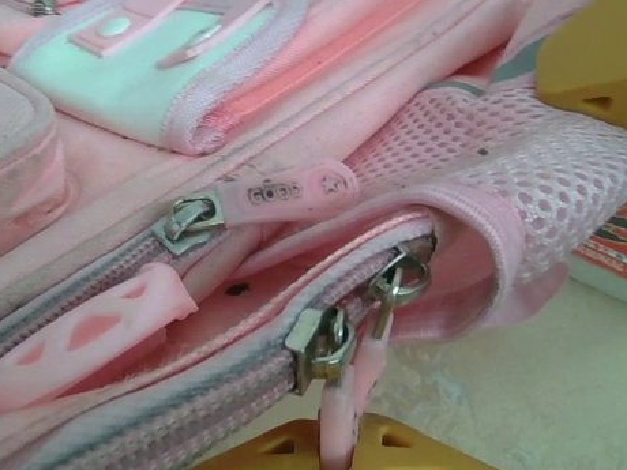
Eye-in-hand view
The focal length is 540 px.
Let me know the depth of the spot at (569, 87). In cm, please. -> around 11.0 cm
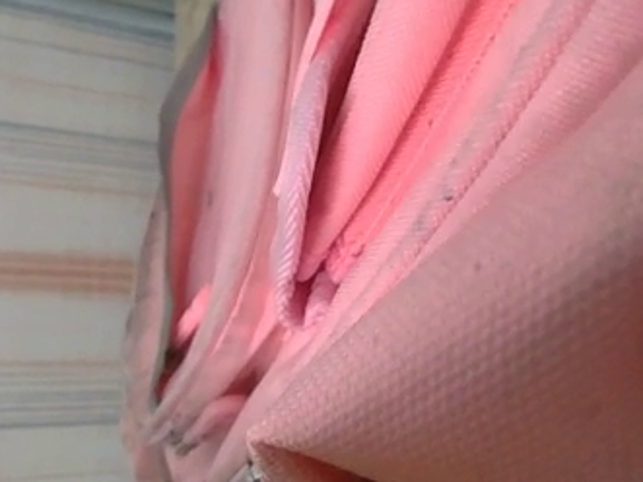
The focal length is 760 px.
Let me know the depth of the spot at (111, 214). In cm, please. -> around 65.8 cm
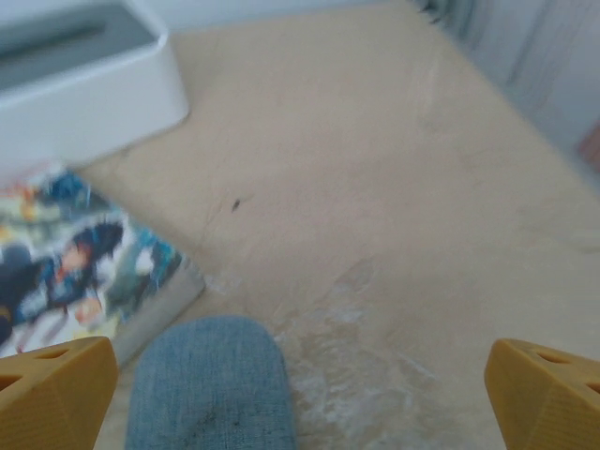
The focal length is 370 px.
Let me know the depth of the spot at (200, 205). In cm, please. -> around 23.4 cm
